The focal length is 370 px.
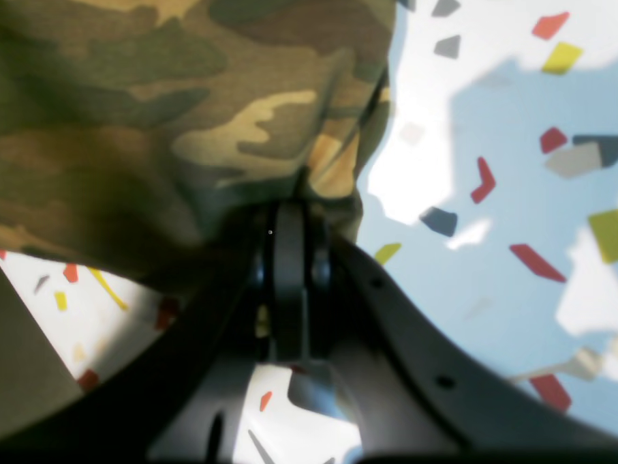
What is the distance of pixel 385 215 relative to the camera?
108 mm

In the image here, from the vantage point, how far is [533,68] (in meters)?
0.094

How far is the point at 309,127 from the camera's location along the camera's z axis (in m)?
0.104

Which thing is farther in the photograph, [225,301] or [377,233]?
[377,233]

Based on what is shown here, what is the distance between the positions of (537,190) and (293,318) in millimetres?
69

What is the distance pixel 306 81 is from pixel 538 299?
8.4cm

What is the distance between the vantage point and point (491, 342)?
0.102 metres

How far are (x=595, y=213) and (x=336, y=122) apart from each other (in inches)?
2.69

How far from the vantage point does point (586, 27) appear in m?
0.090

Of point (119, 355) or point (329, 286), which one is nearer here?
point (329, 286)

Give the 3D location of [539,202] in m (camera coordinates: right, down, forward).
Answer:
(0.058, -0.007, 0.096)

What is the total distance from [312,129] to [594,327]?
88 mm

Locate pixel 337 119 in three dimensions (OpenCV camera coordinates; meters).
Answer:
(0.008, -0.032, 0.105)

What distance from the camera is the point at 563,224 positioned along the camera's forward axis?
3.73 inches

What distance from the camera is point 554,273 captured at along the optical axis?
0.096m

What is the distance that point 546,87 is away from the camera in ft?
0.307

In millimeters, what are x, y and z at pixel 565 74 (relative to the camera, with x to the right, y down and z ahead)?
(62, -38, 92)

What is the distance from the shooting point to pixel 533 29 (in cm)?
9.4

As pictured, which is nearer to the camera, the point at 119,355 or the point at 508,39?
the point at 508,39

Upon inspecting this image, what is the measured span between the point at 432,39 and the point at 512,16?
0.019 metres

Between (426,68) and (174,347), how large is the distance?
0.306 feet
